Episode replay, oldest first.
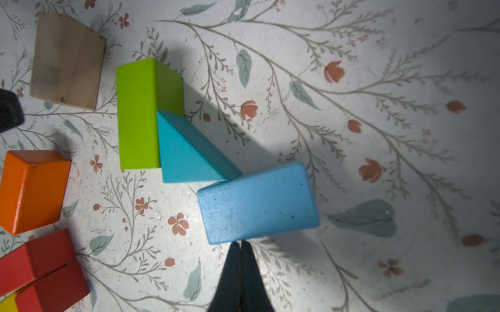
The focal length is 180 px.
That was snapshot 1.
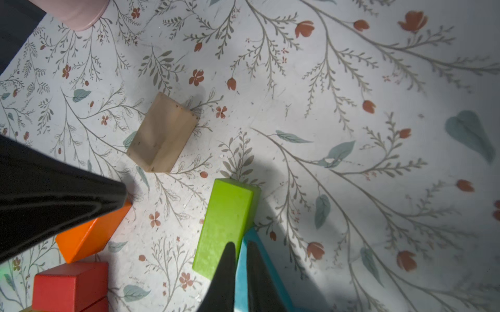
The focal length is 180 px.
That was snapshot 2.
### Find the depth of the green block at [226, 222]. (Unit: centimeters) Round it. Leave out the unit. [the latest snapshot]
12

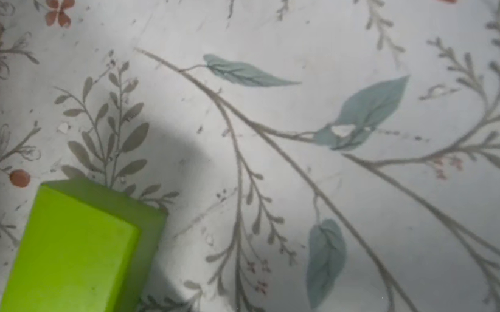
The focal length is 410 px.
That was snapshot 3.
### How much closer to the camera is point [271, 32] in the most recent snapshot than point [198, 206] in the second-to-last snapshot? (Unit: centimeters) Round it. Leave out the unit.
3

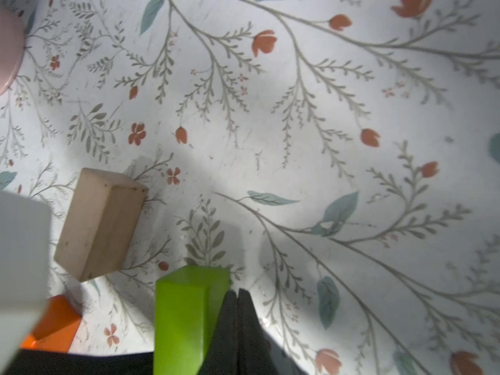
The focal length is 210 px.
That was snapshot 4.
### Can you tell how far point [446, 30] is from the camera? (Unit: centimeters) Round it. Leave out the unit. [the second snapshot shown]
12

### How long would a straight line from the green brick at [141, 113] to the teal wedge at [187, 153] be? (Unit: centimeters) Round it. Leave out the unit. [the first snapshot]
4

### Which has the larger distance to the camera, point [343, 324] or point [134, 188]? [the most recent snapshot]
point [134, 188]

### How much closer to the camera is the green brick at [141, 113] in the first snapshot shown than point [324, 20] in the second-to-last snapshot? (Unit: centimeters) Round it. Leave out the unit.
2

